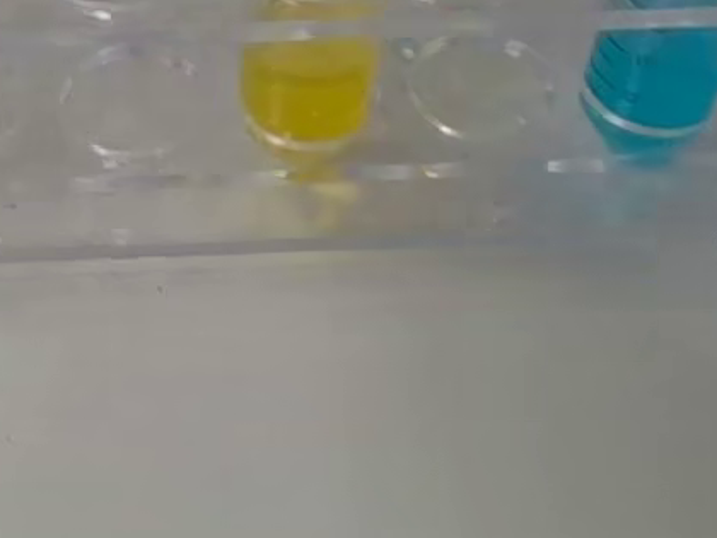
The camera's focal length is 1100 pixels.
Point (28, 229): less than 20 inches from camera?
yep
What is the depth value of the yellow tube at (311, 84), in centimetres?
22.9 centimetres
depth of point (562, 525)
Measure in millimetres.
230 millimetres
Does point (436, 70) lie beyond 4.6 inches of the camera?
yep
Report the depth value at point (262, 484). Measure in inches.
8.9 inches
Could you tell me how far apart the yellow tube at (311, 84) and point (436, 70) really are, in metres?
0.065 metres
